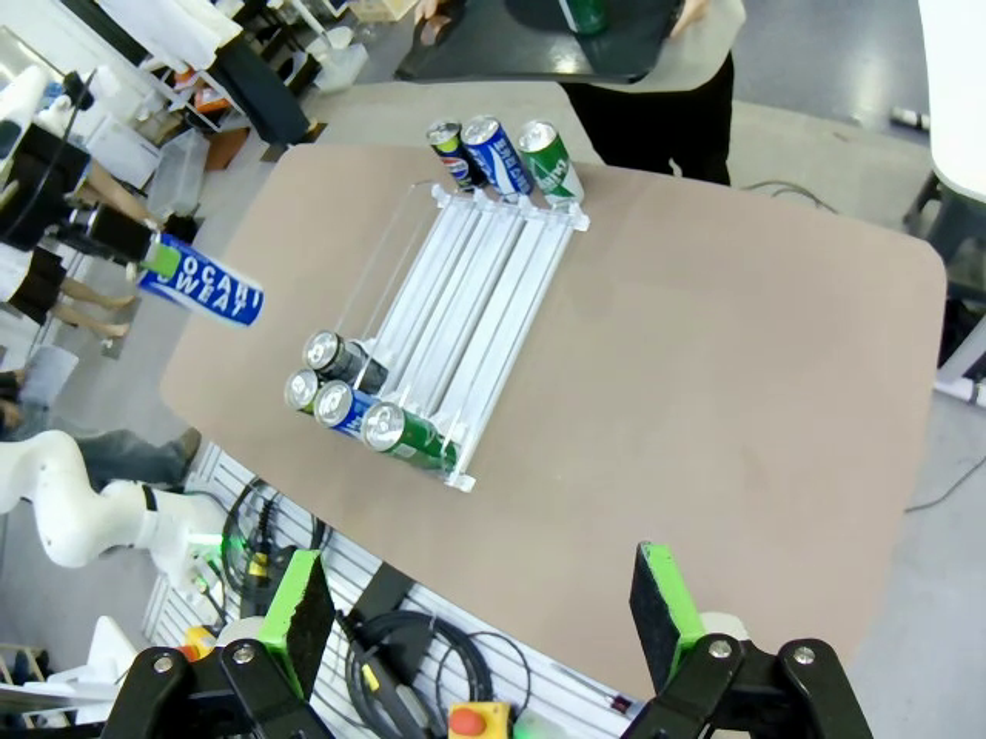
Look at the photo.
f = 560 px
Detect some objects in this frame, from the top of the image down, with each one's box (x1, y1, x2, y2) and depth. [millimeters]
green can: [518, 120, 584, 205], 617 mm
black can: [427, 120, 487, 191], 707 mm
clear plastic bin: [148, 129, 210, 217], 2683 mm
white can rack: [336, 183, 590, 491], 749 mm
black can: [304, 331, 388, 396], 639 mm
green can: [283, 368, 322, 414], 639 mm
green can: [362, 402, 458, 473], 550 mm

